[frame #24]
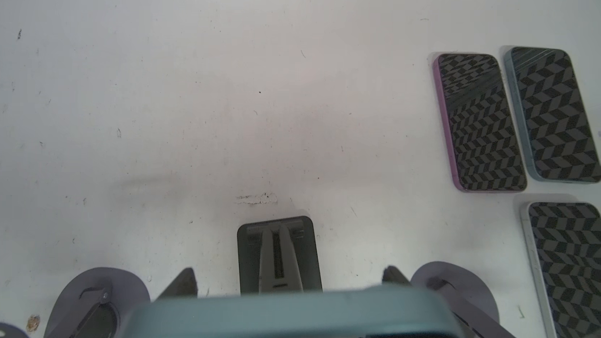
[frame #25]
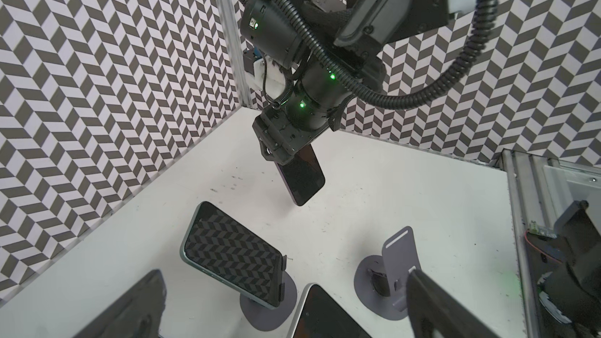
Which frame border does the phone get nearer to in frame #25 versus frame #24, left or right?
left
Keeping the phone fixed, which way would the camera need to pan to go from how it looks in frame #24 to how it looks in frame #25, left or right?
right
